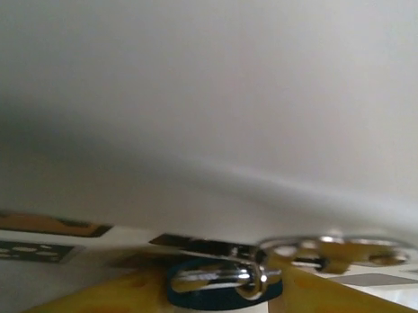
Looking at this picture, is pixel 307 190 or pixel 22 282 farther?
pixel 22 282

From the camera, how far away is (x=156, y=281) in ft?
0.262

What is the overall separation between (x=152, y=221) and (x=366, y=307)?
4.6cm

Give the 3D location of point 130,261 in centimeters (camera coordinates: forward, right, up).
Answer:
(8.7, -1.9, -2.6)

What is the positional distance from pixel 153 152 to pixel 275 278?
50 millimetres

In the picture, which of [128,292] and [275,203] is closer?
[275,203]

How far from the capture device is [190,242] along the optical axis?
7.4cm

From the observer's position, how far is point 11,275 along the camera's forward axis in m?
0.086

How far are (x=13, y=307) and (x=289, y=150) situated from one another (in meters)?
0.076

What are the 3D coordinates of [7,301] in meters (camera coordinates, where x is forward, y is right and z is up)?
(0.084, -0.047, -0.034)

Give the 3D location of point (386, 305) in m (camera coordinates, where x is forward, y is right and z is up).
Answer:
(0.068, 0.035, -0.029)

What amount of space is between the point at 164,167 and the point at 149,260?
48 mm

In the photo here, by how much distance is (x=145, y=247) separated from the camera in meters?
0.076

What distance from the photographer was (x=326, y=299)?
7.1 cm

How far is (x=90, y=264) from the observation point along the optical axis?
9.1 cm

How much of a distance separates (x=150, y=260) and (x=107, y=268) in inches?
0.64

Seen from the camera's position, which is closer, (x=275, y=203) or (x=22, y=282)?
(x=275, y=203)

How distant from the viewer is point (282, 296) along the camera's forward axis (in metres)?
0.077

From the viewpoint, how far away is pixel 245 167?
0.158ft

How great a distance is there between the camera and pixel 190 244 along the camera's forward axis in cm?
7.5
